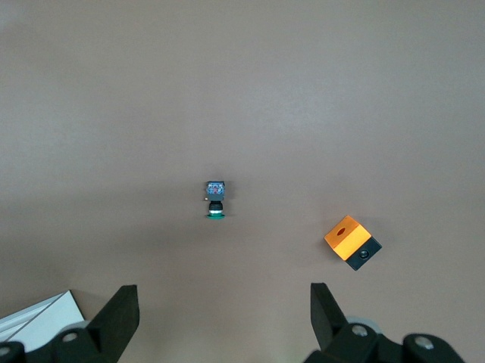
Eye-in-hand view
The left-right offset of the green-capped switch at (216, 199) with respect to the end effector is four centimetres to the left.
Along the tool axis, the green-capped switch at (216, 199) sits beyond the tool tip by forty-four centimetres.
